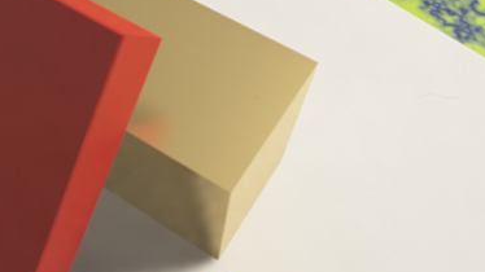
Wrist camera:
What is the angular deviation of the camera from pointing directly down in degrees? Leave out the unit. 31
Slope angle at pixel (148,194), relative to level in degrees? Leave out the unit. 90
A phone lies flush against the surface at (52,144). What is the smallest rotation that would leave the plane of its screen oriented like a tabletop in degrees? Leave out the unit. 45
